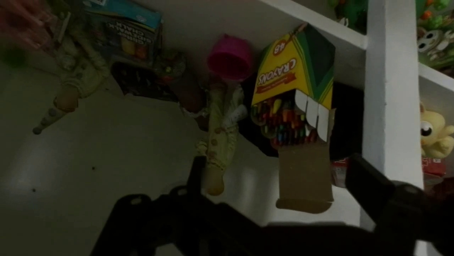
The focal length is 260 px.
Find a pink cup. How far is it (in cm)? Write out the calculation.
Location: (229, 60)
Edges: (211, 51), (252, 64)
Apparent span = √((252 - 211)² + (64 - 51)²) = 43 px
Real span ≈ 5.4 cm
Depth = focal length · real span / apparent span = 260 · 5.4 / 43 = 32.7 cm
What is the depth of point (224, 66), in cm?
35.5
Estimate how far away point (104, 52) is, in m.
0.383
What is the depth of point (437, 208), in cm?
11.1
